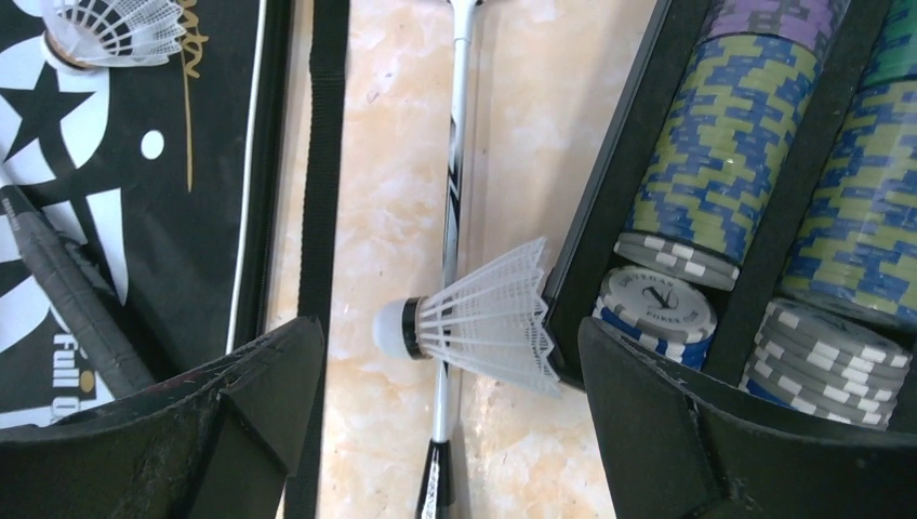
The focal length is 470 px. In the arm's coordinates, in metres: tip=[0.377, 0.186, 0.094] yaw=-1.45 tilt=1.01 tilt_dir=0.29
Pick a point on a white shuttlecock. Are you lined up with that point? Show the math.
White shuttlecock: pixel (473, 327)
Where the gripper would land if lowered straight down: (464, 326)
Offset right in the picture ≈ 0.004 m
Offset up in the picture ≈ 0.000 m
Picture right, in the arm's axes = (cos(yaw), sin(yaw)) = (cos(-1.45), sin(-1.45)) = (0.121, -0.993)
Picture up, in the arm's axes = (-sin(yaw), cos(yaw)) = (0.993, 0.121)
Move = offset right × picture right + offset up × picture up = 0.004 × (0.121, -0.993) + 0.000 × (0.993, 0.121) = (0.000, -0.004) m
New position = tip + move = (0.377, 0.186) + (0.000, -0.004) = (0.377, 0.182) m
Distance to move = √(0.000² + (-0.004)²) = 0.004 m
Lined up (within 0.02 m)? 0.004 < 0.02, so yes
